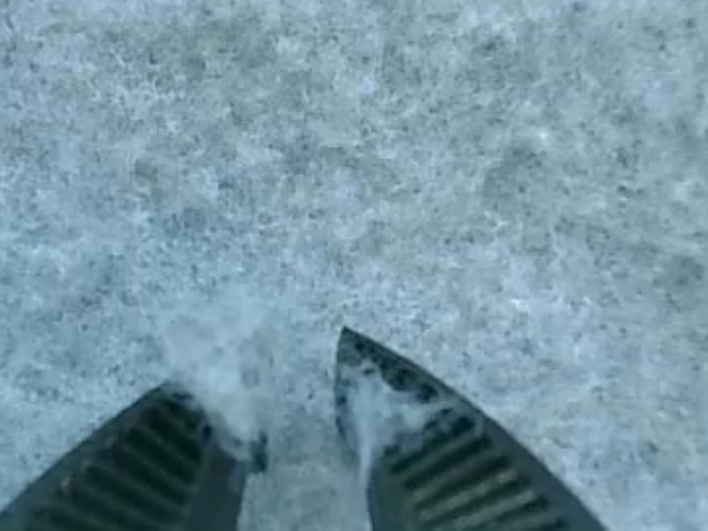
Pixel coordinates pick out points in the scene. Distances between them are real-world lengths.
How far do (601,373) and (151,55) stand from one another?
0.272 ft

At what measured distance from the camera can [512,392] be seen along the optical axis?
13.3 cm

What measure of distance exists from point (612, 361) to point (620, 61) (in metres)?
0.044

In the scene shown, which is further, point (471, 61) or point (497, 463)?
point (471, 61)

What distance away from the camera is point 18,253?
0.442 ft

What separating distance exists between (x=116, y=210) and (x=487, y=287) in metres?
0.058

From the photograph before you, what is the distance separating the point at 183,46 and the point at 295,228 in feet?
0.110

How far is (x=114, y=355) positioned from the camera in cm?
13.4

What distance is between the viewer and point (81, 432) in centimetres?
13.4

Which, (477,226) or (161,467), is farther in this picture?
(477,226)

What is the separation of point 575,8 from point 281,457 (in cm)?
8.1

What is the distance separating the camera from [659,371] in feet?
0.437

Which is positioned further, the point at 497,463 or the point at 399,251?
the point at 399,251

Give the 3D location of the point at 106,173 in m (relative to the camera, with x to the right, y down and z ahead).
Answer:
(-0.038, -0.014, 0.135)

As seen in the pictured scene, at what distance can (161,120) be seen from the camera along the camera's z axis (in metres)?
0.135

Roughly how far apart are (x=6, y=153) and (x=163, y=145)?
0.082ft

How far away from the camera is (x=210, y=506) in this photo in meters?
0.108

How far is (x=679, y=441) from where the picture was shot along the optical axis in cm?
13.3

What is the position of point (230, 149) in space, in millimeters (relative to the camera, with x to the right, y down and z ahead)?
(-19, -18, 135)

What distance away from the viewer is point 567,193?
0.134m

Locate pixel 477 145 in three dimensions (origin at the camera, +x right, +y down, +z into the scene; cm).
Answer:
(1.9, -1.8, 13.4)
